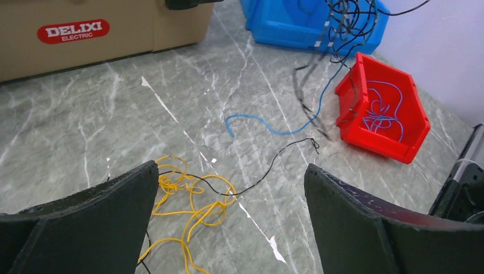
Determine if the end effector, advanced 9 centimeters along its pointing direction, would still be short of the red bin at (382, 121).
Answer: yes
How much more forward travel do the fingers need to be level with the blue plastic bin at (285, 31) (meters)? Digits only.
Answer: 0.396
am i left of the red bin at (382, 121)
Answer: yes
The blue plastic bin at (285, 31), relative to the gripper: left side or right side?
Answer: right
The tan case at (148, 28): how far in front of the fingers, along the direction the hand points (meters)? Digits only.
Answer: 0.272
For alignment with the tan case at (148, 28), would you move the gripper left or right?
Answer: left
